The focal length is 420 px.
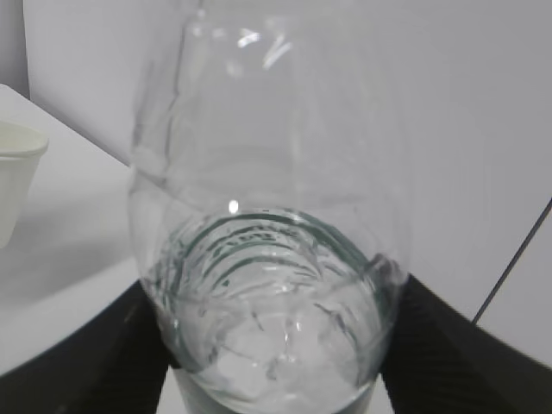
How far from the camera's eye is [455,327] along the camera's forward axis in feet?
0.270

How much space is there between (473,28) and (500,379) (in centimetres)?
31.7

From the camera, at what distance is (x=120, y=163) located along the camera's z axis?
623 mm

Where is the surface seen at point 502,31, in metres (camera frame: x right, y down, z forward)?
(0.163, -0.116, 0.309)

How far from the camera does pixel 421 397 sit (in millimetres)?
85

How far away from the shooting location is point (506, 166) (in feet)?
1.102

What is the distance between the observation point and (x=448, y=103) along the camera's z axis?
34.6 cm

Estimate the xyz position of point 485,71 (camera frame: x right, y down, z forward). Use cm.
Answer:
(15.7, -9.1, 32.4)

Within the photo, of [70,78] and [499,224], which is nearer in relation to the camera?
[499,224]

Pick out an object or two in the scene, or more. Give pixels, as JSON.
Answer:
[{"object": "bottle", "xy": [260, 172]}, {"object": "cup", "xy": [13, 172]}]

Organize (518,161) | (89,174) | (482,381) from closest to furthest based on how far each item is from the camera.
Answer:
1. (482,381)
2. (518,161)
3. (89,174)

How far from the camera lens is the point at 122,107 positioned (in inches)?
23.60

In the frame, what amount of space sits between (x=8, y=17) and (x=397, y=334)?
0.856 metres

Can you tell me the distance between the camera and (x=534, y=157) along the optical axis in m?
0.323

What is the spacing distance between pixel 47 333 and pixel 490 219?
0.388m

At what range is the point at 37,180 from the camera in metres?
0.545

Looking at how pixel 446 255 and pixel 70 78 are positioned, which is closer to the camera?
pixel 446 255

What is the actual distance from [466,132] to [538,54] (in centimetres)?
7.3
